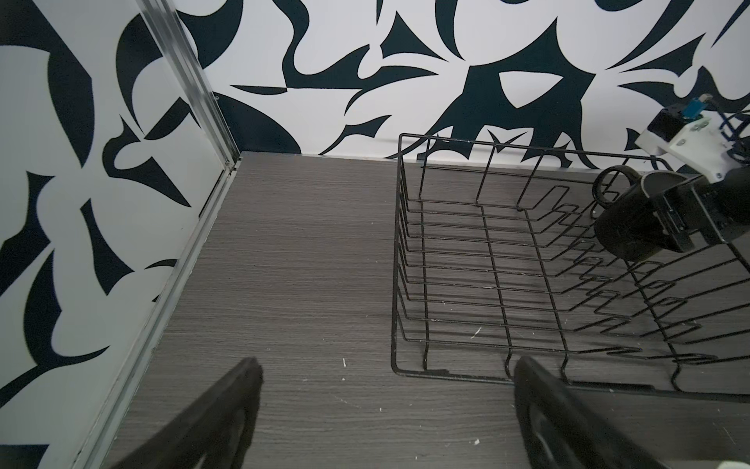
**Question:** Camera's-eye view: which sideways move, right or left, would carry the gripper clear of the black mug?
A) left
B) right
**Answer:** A)

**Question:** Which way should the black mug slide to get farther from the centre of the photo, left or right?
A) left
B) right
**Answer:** B)

